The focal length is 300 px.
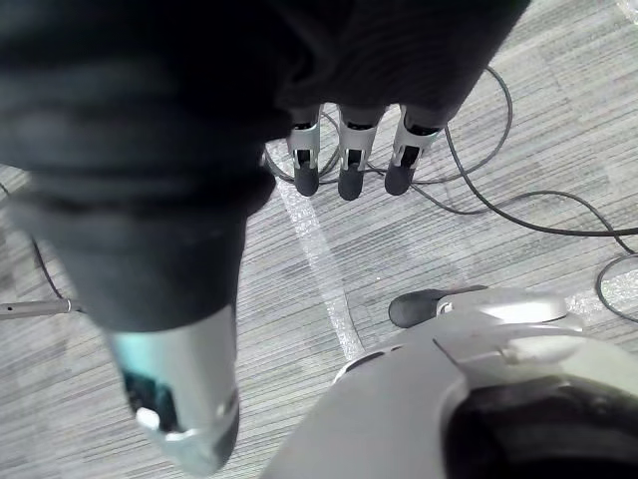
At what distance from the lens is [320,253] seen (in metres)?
0.65

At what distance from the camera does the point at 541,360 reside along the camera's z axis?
4.62 inches

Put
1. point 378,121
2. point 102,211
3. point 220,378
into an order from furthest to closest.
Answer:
point 378,121 > point 220,378 > point 102,211

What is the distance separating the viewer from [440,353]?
13.6cm

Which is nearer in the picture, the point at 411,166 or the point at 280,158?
the point at 411,166

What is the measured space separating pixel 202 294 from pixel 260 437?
2.371 ft

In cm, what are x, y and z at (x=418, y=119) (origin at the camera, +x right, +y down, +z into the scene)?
(4.0, -4.9, 11.2)

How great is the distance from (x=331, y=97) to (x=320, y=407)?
4.74 inches

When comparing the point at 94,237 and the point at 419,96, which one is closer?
the point at 94,237

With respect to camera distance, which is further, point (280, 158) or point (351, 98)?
point (280, 158)

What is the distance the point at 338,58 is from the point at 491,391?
0.378 ft

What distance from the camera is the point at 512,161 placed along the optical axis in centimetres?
57.2

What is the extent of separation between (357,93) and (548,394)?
0.375ft

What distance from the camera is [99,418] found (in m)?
0.79

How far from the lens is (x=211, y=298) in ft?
0.20

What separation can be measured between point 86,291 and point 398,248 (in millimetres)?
596

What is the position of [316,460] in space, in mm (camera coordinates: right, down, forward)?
(2, 70, 102)

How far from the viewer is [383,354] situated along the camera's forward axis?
0.15 metres

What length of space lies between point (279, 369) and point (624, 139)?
2.571ft

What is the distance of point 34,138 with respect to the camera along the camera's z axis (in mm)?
42

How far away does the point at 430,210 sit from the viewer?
59.9 cm

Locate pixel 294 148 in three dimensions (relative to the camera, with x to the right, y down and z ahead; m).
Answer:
(-0.008, -0.051, 0.150)

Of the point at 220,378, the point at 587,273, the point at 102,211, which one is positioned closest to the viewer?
the point at 102,211
